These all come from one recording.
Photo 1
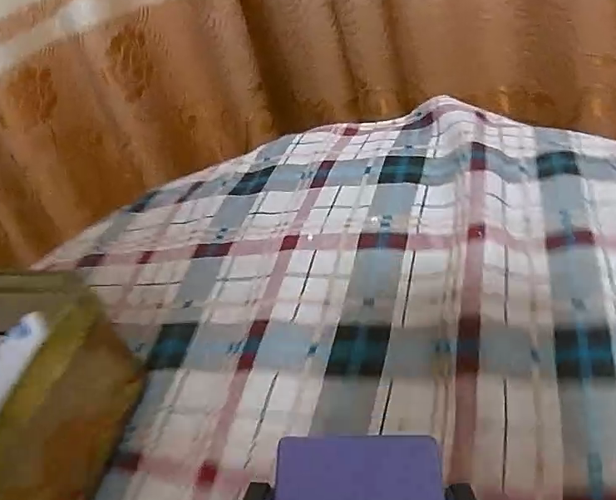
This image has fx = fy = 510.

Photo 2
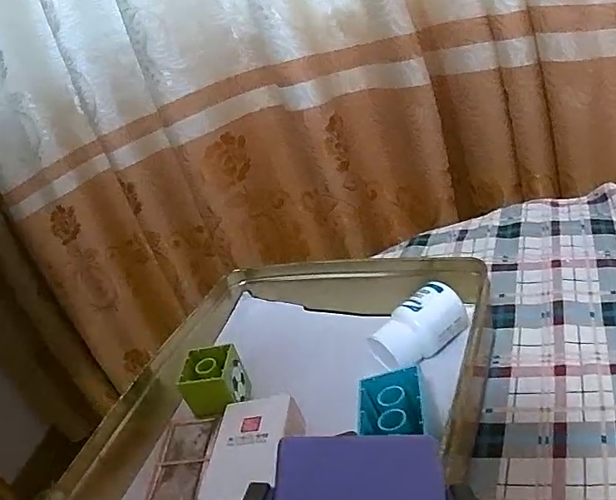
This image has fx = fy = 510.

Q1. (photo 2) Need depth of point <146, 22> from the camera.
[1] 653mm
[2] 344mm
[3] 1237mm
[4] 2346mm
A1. [1] 653mm

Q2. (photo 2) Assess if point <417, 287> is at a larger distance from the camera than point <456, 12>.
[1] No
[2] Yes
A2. [1] No

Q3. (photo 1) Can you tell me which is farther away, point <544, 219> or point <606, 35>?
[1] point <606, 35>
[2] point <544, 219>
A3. [1] point <606, 35>

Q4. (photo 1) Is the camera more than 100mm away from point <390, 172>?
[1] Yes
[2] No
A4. [1] Yes

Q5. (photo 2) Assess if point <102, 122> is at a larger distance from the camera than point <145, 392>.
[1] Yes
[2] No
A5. [1] Yes

